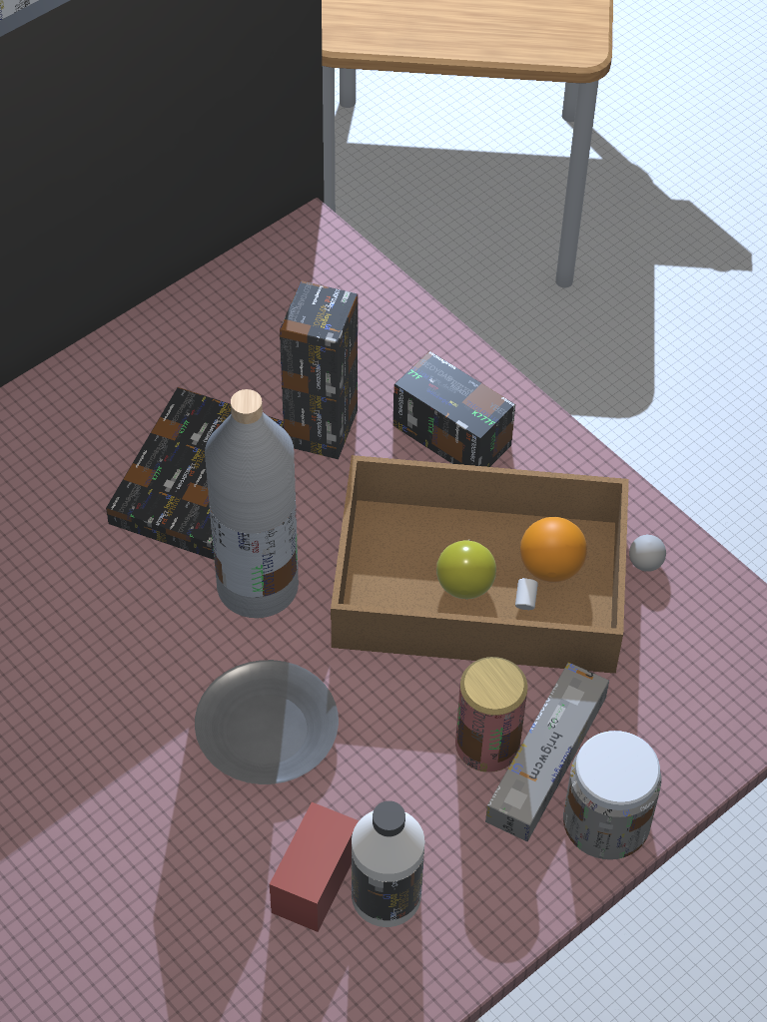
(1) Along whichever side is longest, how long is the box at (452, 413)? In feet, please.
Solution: Roughly 0.5 feet
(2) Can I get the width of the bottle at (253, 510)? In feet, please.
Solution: Roughly 0.3 feet
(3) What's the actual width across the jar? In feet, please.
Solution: Roughly 0.3 feet
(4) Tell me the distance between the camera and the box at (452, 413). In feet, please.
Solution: Roughly 7.5 feet
